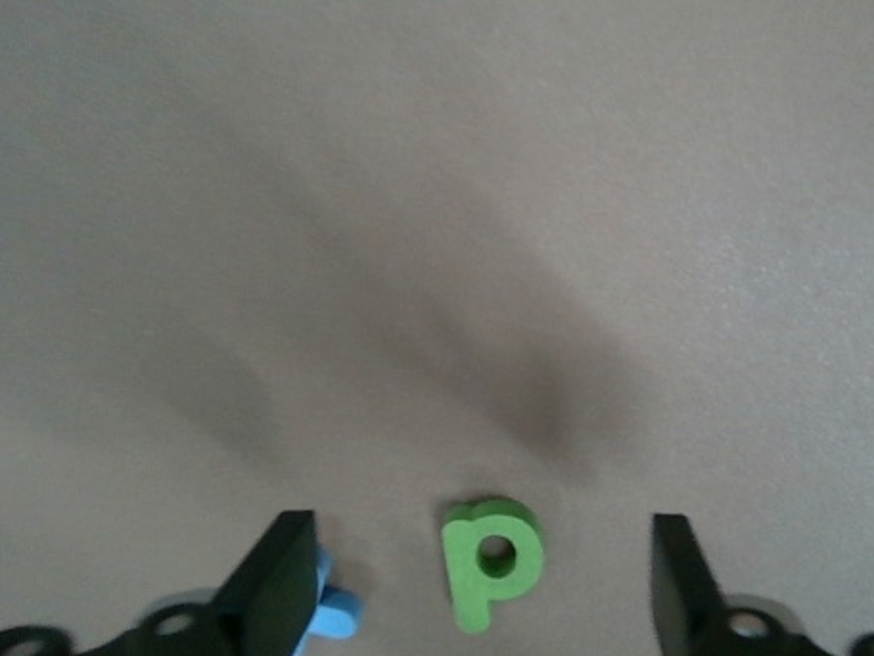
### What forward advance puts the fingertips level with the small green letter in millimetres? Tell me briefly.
Close to 20 millimeters.

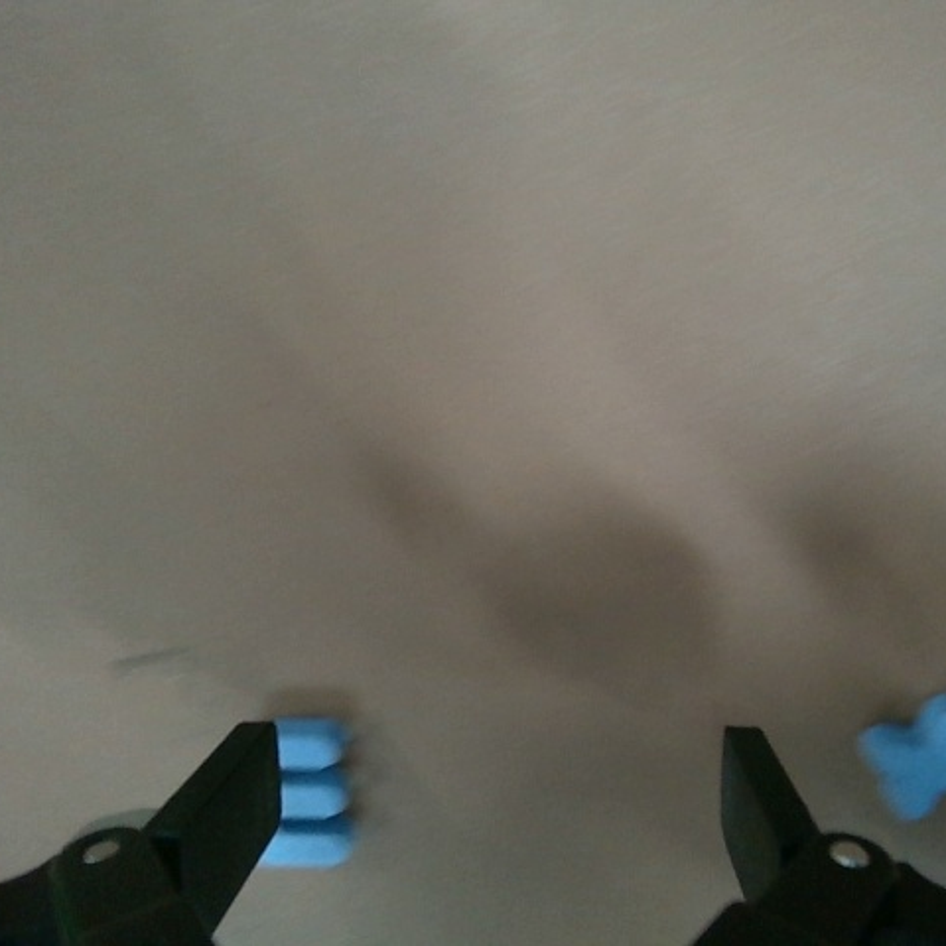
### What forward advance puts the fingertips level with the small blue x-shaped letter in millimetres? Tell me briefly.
Close to 7 millimeters.

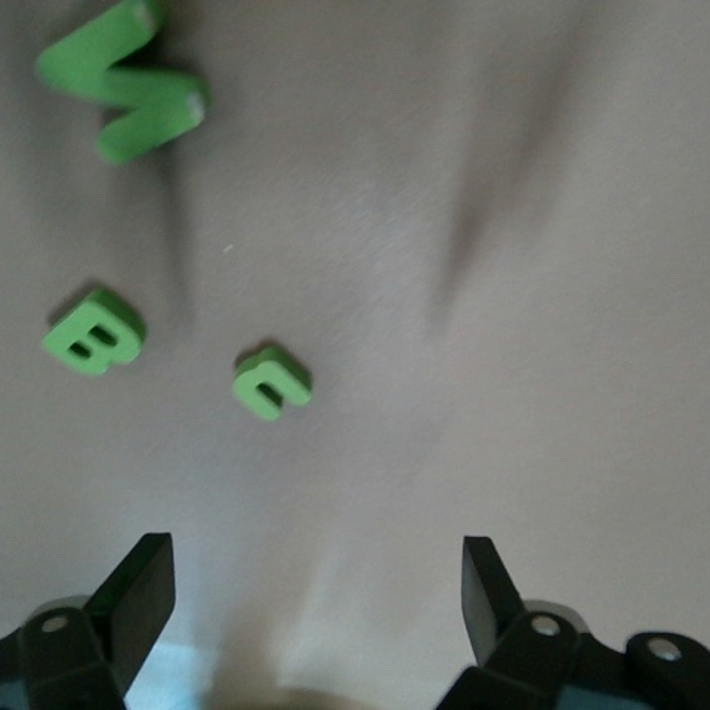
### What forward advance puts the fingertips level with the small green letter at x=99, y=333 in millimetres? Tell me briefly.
Close to 31 millimeters.

